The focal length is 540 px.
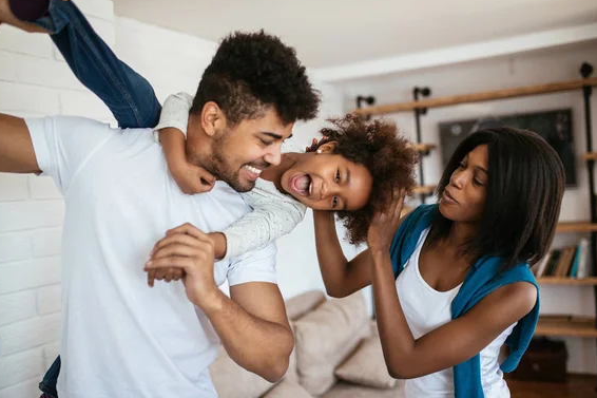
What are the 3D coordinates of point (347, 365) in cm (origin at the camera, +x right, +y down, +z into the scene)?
(34, 117, 376)

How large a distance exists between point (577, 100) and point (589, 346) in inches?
86.6

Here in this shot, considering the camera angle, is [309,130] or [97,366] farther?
[309,130]

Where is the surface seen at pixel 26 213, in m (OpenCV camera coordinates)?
(-0.98, 0.05, 1.94)

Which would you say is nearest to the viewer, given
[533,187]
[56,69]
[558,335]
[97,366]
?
[97,366]

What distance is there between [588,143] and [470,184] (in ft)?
11.9

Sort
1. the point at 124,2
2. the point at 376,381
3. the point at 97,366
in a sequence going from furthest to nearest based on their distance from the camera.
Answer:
the point at 376,381
the point at 124,2
the point at 97,366

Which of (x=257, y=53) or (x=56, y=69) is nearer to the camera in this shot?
(x=257, y=53)

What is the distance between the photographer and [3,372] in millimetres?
1846

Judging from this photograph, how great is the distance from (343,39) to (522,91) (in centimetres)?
174

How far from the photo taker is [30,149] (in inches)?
42.3

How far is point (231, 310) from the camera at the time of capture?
1.05 meters

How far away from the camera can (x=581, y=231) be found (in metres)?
4.79

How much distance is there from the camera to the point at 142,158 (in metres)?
1.18

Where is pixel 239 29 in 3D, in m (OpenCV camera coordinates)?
(-0.36, -1.04, 3.30)

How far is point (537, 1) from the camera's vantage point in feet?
10.4

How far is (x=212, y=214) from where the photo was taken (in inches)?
48.9

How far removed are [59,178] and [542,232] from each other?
1.18m

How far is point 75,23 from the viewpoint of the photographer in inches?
37.7

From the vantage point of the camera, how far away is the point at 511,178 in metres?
1.38

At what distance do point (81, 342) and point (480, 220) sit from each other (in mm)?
1020

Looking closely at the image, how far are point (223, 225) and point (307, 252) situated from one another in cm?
353

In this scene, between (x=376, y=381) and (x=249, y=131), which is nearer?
(x=249, y=131)
